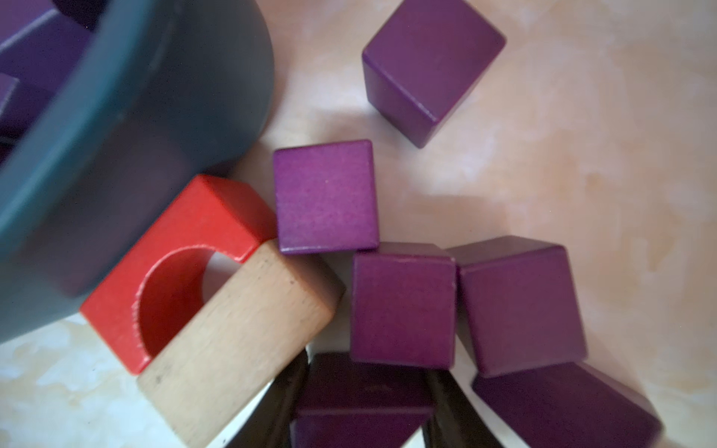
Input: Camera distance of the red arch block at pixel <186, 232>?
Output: Approx. 0.076 meters
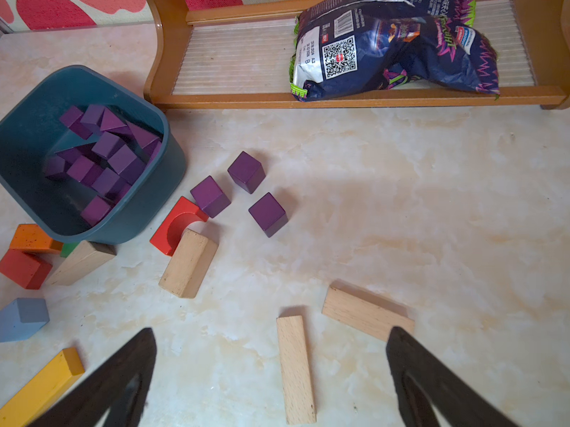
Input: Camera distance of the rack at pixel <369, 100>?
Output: Approx. 0.284 meters
